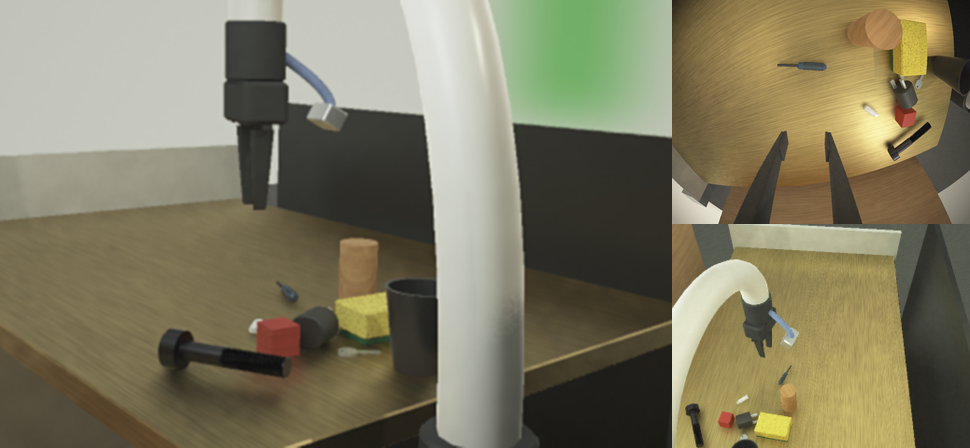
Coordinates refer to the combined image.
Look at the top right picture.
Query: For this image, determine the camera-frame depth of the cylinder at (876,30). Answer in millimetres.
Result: 106 millimetres
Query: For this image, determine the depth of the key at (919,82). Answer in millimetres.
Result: 215 millimetres
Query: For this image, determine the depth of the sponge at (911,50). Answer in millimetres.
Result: 156 millimetres
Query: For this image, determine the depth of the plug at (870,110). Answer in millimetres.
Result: 238 millimetres
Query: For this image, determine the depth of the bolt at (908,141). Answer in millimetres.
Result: 265 millimetres
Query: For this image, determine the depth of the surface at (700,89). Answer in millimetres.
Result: 210 millimetres
